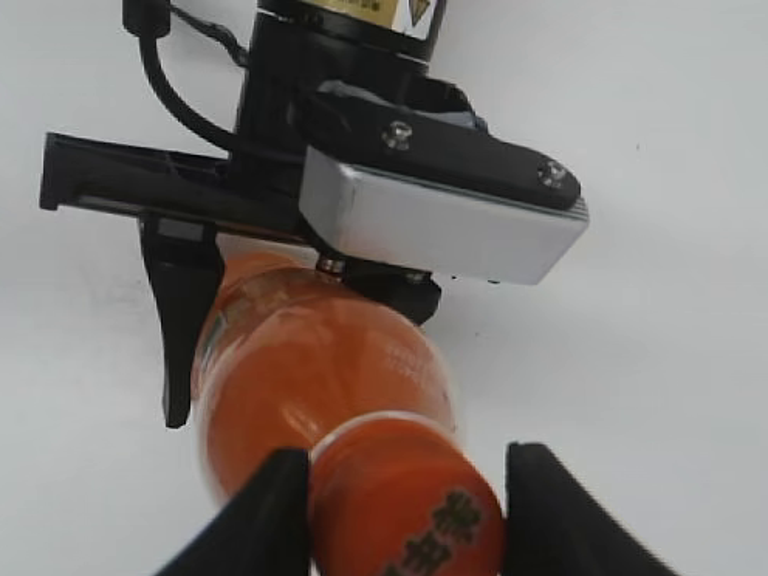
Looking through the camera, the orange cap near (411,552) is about four inches away.
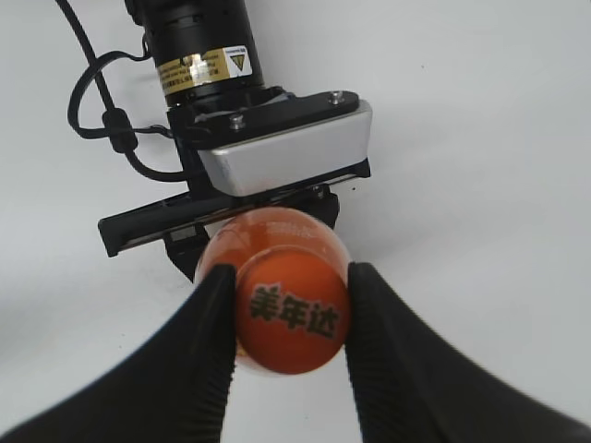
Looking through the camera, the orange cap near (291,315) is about four inches away.
